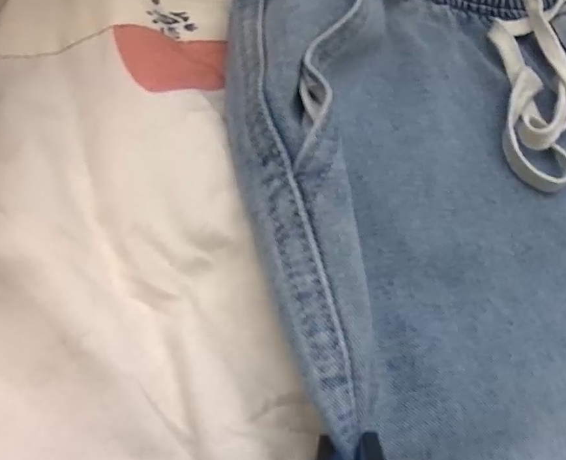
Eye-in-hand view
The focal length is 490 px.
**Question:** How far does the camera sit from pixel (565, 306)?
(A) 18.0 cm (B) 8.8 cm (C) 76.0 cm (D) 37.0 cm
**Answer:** A

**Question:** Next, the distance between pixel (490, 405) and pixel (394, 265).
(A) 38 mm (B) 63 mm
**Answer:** B

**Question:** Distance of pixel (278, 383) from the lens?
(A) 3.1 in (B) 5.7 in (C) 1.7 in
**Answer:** B

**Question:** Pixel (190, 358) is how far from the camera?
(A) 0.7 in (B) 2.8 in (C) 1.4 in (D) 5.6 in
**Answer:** D

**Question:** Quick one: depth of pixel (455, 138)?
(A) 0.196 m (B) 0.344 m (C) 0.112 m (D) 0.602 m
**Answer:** A

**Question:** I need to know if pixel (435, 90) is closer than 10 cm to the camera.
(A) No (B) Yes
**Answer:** A

